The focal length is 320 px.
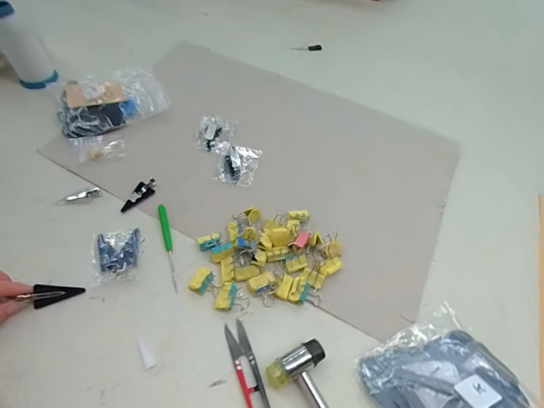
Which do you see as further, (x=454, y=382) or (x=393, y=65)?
(x=393, y=65)

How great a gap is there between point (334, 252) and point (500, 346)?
19.4 cm

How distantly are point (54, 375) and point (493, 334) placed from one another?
459 millimetres

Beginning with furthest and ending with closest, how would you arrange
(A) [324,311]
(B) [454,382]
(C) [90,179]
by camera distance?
(C) [90,179], (A) [324,311], (B) [454,382]

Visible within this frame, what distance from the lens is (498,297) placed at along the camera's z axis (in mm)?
390

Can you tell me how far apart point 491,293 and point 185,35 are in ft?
2.564

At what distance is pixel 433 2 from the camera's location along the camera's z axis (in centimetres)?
75.4

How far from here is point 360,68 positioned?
2.510 ft

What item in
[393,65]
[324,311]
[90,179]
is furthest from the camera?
[393,65]

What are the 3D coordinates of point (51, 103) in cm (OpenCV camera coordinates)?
(-38.4, -17.4, 53.2)

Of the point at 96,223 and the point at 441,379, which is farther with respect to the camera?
the point at 96,223

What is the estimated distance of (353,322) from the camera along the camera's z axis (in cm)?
35.7

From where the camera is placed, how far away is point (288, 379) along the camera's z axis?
0.998ft

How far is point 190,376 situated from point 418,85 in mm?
805

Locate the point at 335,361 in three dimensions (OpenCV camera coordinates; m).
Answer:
(0.064, 0.161, 0.327)

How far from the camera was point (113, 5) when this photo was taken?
0.795m

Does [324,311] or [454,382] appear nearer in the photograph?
[454,382]

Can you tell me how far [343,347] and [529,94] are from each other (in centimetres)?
84.2

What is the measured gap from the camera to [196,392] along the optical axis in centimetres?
30.5

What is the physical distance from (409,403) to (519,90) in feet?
2.768

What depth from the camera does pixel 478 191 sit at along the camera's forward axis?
47.3 cm

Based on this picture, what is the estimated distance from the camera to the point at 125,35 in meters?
0.769

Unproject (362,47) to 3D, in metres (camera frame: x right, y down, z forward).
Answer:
(0.208, -0.365, 0.753)
